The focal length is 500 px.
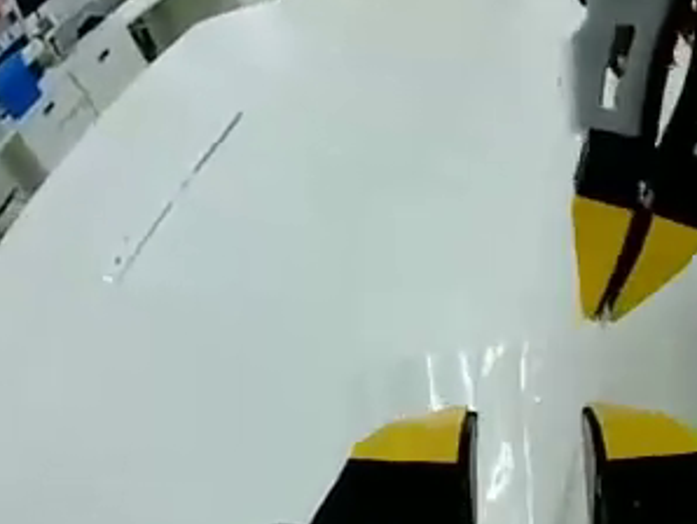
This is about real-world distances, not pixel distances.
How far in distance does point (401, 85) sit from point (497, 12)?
18.0cm

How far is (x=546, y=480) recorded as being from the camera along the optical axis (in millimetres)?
229

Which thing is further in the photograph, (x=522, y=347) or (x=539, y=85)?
(x=539, y=85)

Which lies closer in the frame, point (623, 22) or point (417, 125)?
point (623, 22)

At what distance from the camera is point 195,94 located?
0.832 metres

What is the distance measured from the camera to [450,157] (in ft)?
1.369

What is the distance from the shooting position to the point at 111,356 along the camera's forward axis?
469 millimetres

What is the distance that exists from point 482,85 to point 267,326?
1.020 ft

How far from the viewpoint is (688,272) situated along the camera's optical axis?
0.250 meters

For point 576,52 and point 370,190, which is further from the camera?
point 370,190

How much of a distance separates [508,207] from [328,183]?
185 millimetres

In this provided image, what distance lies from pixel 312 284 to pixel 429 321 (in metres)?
0.112

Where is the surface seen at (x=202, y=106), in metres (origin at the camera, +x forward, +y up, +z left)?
(0.774, 0.238, 0.255)

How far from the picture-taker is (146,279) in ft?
1.705

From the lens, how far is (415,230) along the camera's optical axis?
38.2 cm

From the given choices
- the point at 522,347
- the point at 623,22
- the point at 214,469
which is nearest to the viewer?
the point at 623,22

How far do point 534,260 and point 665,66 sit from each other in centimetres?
20.3

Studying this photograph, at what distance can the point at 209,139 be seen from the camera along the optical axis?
669 millimetres

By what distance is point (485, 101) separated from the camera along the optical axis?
0.445m

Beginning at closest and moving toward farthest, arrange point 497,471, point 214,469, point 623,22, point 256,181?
point 623,22, point 497,471, point 214,469, point 256,181

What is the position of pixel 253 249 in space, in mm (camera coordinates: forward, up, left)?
(462, 10, 90)

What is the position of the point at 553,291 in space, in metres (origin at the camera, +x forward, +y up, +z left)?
(0.294, -0.020, -0.127)

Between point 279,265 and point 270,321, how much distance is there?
5.7 cm
